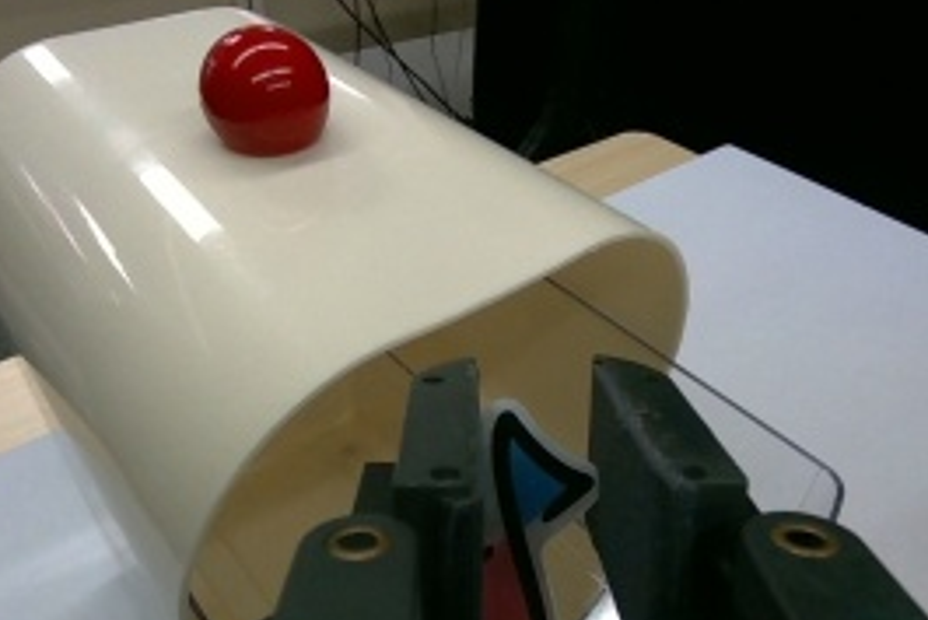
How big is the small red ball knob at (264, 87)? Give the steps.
True size ≈ 2.5 cm
Endpoints: (264, 26), (264, 155)
Size in the image = 155 - 26 = 129 px
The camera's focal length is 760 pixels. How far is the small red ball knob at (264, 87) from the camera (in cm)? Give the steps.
Distance from the camera = focal length · true size / size in the image = 760 · 2.5 / 129 = 14.7 cm
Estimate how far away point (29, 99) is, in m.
0.179
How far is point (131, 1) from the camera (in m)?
1.421
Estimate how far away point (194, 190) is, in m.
0.146
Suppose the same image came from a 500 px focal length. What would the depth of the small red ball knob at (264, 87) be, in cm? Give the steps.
Distance from the camera = focal length · true size / size in the image = 500 · 2.5 / 129 = 9.7 cm
